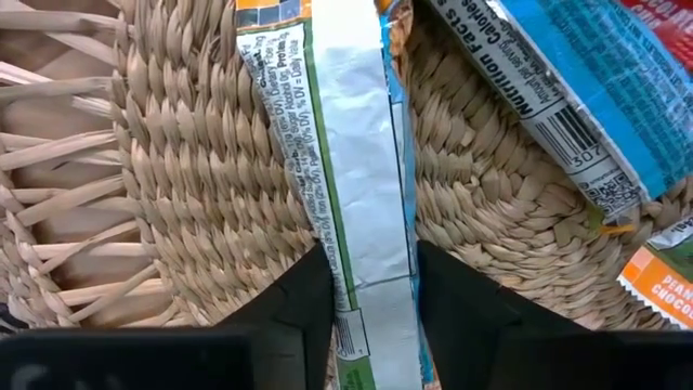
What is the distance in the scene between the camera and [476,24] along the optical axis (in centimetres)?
8.0

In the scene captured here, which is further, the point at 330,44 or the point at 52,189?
the point at 52,189

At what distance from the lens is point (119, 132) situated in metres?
0.098

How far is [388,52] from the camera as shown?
0.075 m

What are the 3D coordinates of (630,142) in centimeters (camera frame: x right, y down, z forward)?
(6.9, -1.4, 8.4)

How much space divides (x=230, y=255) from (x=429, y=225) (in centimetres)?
6.5

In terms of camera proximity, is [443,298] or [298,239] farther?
[298,239]

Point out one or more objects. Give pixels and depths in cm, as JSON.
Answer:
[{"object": "white-wrapped granola bar", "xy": [352, 163], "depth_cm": 8.0}, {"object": "blue bar", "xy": [563, 98], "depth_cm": 8.2}]

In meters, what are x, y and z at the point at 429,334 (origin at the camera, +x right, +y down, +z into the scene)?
(0.021, 0.036, 0.091)

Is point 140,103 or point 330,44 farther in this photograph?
point 140,103

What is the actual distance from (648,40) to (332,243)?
86mm

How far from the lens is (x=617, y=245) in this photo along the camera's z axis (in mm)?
115

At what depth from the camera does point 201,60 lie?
93 mm

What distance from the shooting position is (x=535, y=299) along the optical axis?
0.121 m

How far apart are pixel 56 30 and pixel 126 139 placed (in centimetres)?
3.0

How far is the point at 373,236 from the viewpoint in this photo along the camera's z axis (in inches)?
3.32

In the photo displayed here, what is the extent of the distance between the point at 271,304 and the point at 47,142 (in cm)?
8.6

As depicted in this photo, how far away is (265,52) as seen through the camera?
0.077 m
